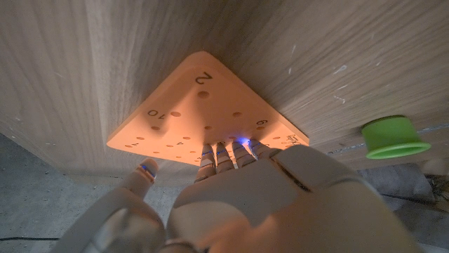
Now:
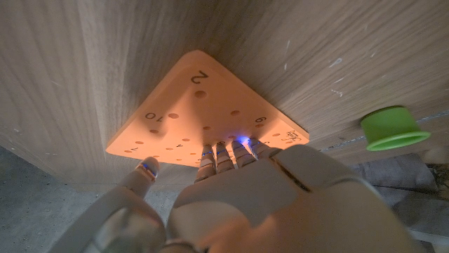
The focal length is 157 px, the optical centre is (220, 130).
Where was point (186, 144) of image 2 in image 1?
[186, 142]
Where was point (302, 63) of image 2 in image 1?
[307, 68]
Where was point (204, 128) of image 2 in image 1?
[205, 127]
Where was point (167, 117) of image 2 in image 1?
[169, 114]
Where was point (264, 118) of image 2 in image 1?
[266, 121]
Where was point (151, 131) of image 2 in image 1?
[152, 127]
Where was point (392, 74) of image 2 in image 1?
[396, 84]
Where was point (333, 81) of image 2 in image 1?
[337, 87]
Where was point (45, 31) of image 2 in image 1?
[51, 23]
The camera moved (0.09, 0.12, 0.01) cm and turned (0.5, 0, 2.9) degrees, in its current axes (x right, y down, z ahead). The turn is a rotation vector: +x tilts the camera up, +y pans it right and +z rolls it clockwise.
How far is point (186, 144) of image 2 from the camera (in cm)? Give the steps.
Match in image 1: (186, 142)
Lens distortion: small
Corrected for the turn = (186, 142) rotated by (-0.5, 0, -2.9) degrees = (187, 145)
Shift in x = 187 − 186 = 1 px, too small to triangulate
Estimated depth ≈ 16.2 cm
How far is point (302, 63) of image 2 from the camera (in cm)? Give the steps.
Match in image 1: (307, 68)
Lens distortion: small, but non-square pixels can throw off triangulation
Estimated depth ≈ 9.5 cm
